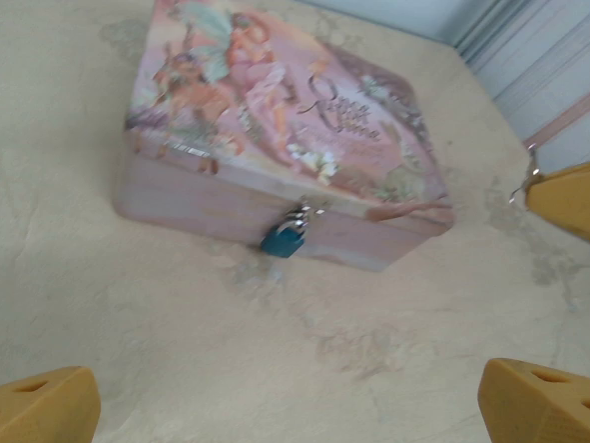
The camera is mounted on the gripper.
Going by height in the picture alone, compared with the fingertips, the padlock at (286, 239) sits higher.
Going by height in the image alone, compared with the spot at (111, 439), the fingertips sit higher.
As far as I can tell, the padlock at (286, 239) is 28 centimeters from the camera.
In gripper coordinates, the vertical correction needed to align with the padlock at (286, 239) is 5 centimeters down.
